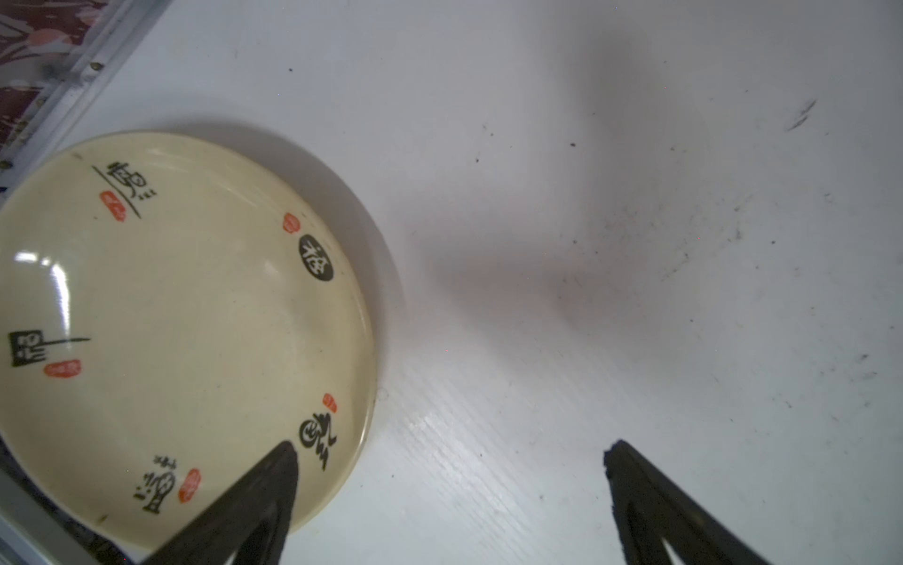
Which direction and how far sideways to align the fingertips with the white plate located at (186,322)? (in inches) Just the number. Positive means right.
-4.3
Quick check: fingertips to the white plate located at (186,322), along the approach axis, how far? (in inches) Just the number.
1.9
